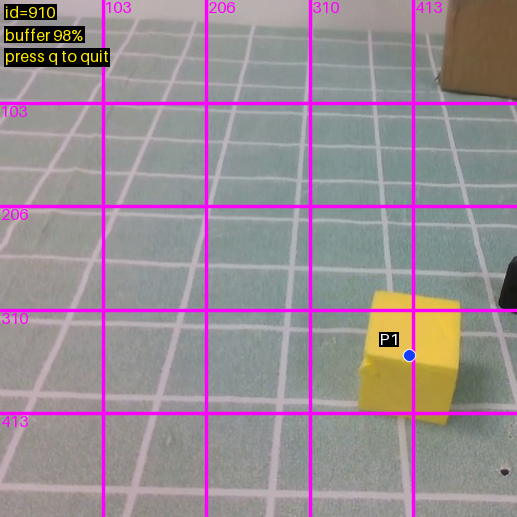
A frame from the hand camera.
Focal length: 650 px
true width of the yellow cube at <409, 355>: 35 mm.
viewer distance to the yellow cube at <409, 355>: 238 mm.
